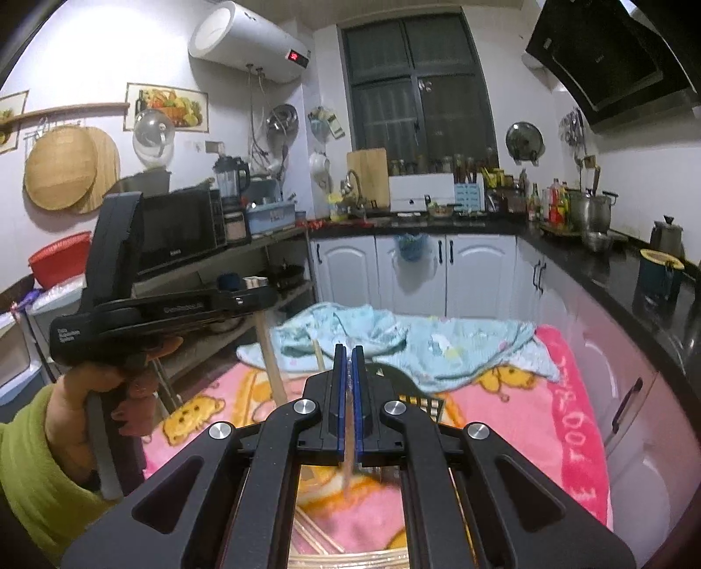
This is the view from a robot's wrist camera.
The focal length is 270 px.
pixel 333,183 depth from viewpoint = 207.9 cm
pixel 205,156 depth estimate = 128.2 cm
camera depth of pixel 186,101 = 105.6 cm
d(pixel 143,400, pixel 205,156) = 159.3 cm
